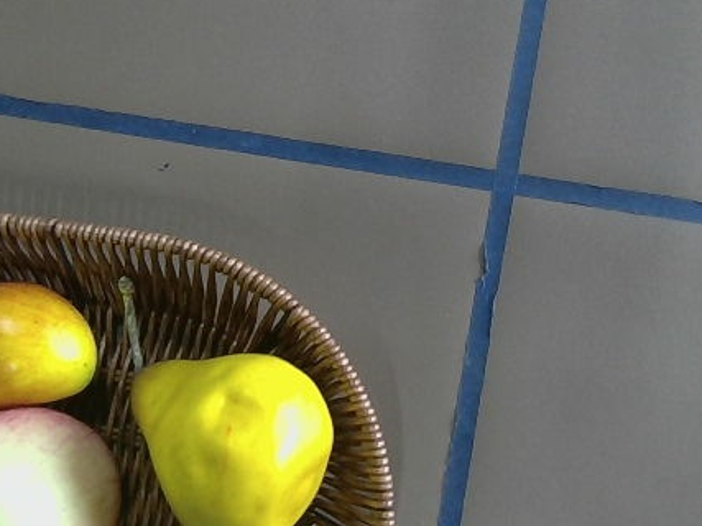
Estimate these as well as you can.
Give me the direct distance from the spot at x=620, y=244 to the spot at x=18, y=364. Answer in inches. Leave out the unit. 10.3
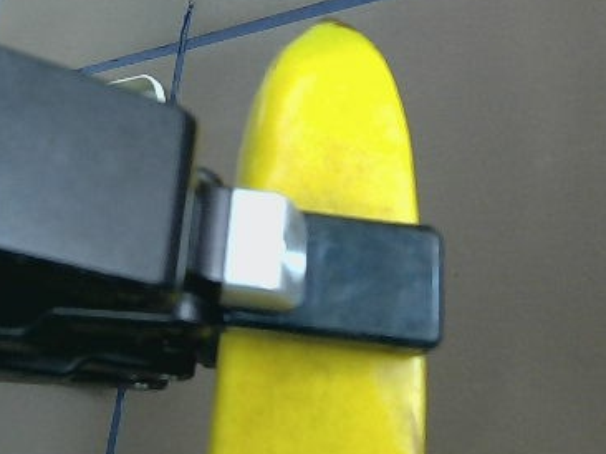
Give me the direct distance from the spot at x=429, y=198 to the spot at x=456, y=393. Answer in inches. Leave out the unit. 4.4
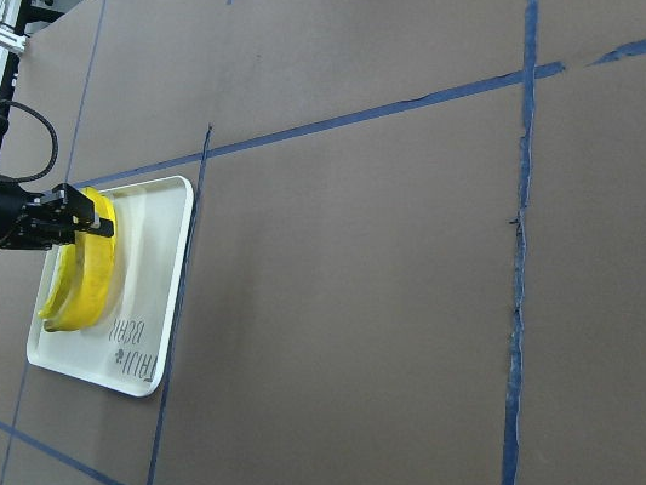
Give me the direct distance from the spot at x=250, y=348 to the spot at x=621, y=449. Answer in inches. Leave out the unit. 13.1
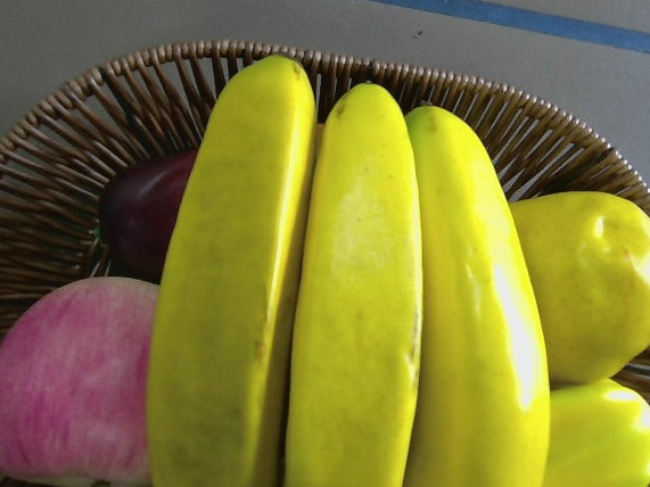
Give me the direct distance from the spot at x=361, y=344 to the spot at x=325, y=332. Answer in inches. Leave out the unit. 0.4
